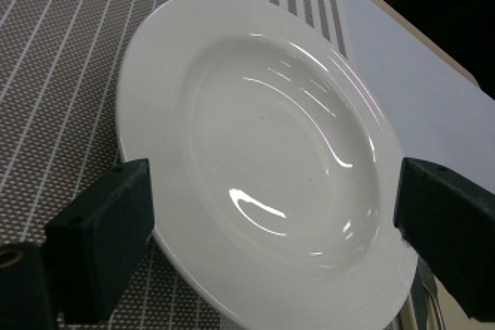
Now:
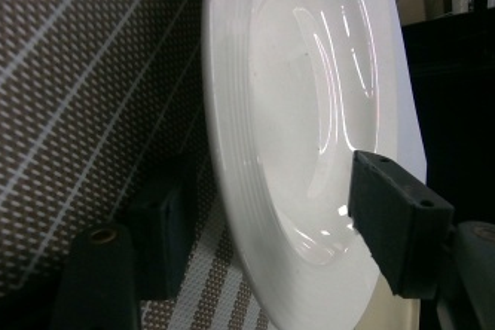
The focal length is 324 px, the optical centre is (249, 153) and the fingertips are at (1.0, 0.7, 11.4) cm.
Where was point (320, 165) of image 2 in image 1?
[321, 191]
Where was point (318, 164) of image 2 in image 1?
[319, 190]
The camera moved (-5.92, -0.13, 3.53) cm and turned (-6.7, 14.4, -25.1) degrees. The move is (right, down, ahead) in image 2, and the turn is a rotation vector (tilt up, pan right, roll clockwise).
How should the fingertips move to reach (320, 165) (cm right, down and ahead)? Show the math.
In image 1: (321, 191)
Lens distortion: small
With the camera's turn undone = (321, 191) rotated by (6.7, -14.4, 25.1) degrees = (226, 162)
Disparity in x = 226 - 320 = -94 px
Pixels from centre = 226 - 249 = -23 px
Depth = (focal length * move right - pixels from centre * move ahead) / disparity = (324 * (-5.92) - (-23) * 3.53) / (-94) = (-1918.08 - (-81.19)) / (-94) = -1836.89 / (-94) = 19.5 cm
Right of the camera = (x - centre x) * depth / focal length = (320 - 249) * 19.5 / 324 = 4.3 cm
Down from the camera = (y - centre y) * depth / focal length = (165 - 153) * 19.5 / 324 = 0.7 cm
From the fingertips = (right, down, depth) - fingertips = (4.3, 0.7, 19.5) - (1.0, 0.7, 11.4) = (3.3, 0.0, 8.1) cm
Would the fingertips close on that exact spot? no
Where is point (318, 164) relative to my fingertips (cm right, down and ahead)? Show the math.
In image 1: (319, 190)
Lens distortion: small
With the camera's turn undone = (319, 190) rotated by (6.7, -14.4, 25.1) degrees = (225, 161)
Disparity in x = 225 - 318 = -93 px
Pixels from centre = 225 - 249 = -24 px
Depth = (focal length * move right - pixels from centre * move ahead) / disparity = (324 * (-5.92) - (-24) * 3.53) / (-93) = (-1918.08 - (-84.72)) / (-93) = -1833.36 / (-93) = 19.7 cm
Right of the camera = (x - centre x) * depth / focal length = (318 - 249) * 19.7 / 324 = 4.2 cm
Down from the camera = (y - centre y) * depth / focal length = (164 - 153) * 19.7 / 324 = 0.7 cm
From the fingertips = (right, down, depth) - fingertips = (4.2, 0.7, 19.7) - (1.0, 0.7, 11.4) = (3.2, 0.0, 8.3) cm
Would the fingertips close on that exact spot? no
